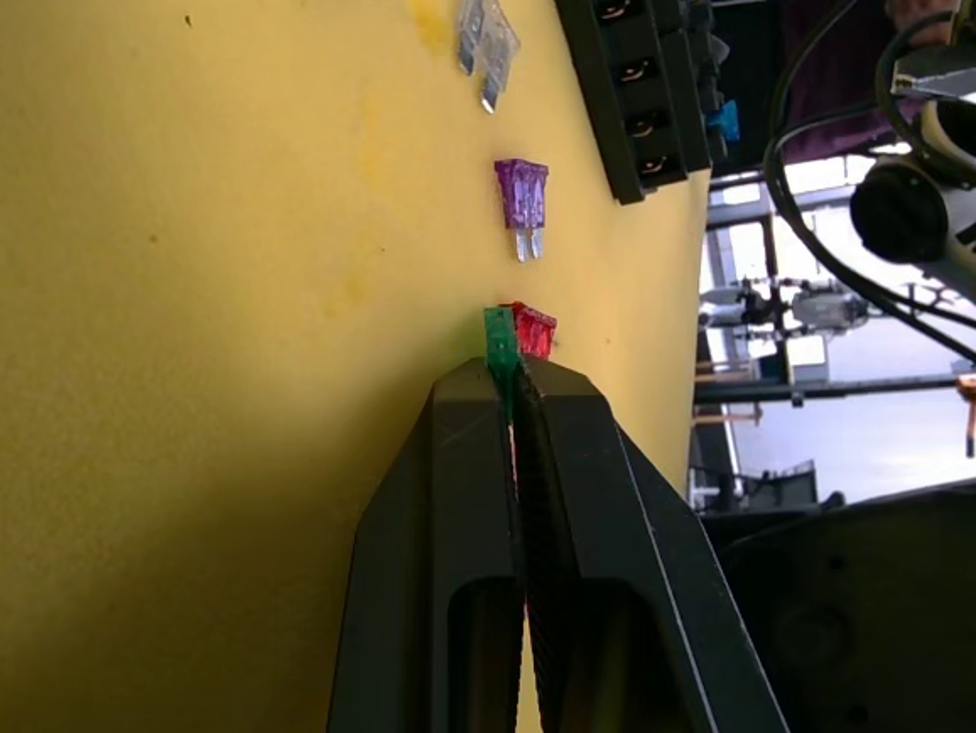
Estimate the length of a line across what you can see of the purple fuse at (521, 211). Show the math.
Real span ≈ 1.9 cm
Endpoints: (521, 159), (521, 260)
Span in the image = 260 - 159 = 101 px
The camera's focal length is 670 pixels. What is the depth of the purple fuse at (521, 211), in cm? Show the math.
Distance from the camera = focal length * real span / span in the image = 670 * 1.9 / 101 = 12.6 cm
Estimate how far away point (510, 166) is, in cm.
12.2
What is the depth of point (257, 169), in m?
0.069
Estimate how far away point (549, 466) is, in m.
0.069
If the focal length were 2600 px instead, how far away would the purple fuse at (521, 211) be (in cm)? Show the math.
Distance from the camera = focal length * real span / span in the image = 2600 * 1.9 / 101 = 48.9 cm
